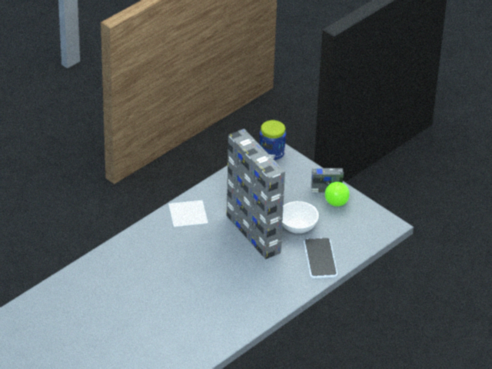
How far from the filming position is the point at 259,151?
5214 mm

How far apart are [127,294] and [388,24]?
71.72 inches

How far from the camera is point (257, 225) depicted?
530.6 centimetres

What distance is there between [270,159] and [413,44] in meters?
1.731

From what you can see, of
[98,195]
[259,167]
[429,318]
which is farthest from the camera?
[98,195]

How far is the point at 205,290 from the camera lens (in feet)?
17.177

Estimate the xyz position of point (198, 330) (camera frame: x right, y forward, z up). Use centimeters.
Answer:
(-12.8, 511.8, -39.5)

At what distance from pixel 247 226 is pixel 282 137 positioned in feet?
1.226

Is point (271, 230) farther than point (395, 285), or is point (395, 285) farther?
point (395, 285)

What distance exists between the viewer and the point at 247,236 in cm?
538.5

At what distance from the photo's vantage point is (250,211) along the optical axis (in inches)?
209.24

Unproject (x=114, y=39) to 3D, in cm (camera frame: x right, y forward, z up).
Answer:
(-44.9, 646.3, 49.6)

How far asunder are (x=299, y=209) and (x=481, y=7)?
2.574m

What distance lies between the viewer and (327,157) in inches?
265.07

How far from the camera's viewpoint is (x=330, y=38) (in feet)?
20.966

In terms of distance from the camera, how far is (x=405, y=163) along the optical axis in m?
7.009

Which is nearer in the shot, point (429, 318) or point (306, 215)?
point (306, 215)
